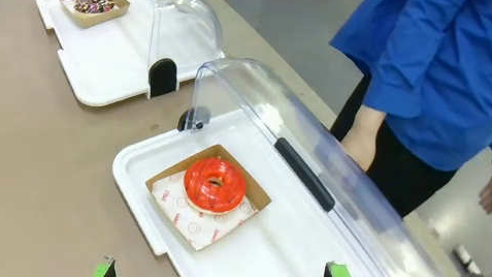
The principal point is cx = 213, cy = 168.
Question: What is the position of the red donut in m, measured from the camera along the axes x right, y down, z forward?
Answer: (0.004, 0.027, 0.539)

